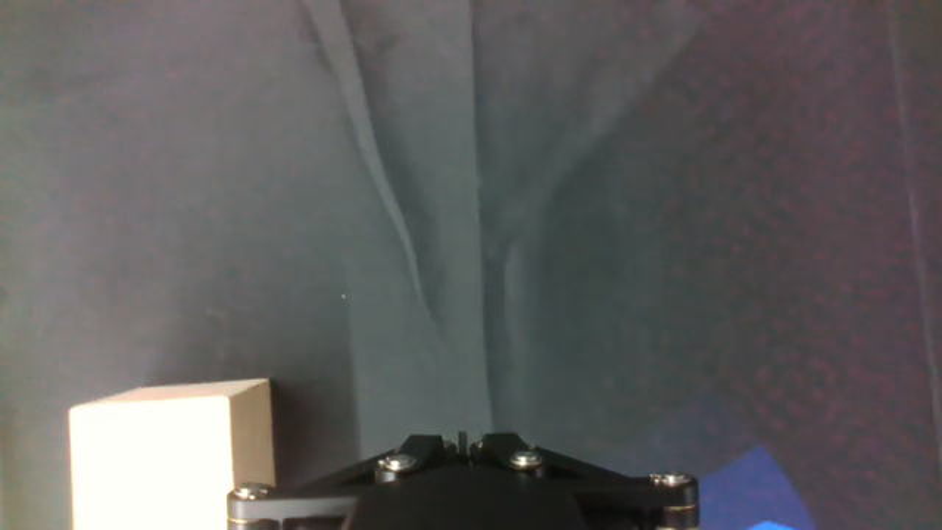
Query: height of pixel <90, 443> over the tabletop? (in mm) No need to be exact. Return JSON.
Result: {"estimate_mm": 58}
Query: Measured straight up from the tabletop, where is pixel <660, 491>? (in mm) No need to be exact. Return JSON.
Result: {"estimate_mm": 191}
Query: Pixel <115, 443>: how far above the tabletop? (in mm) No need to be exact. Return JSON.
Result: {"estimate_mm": 58}
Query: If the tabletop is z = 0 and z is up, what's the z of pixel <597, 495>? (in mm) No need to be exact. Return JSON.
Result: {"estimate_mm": 191}
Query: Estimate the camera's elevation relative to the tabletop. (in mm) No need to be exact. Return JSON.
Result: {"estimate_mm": 311}
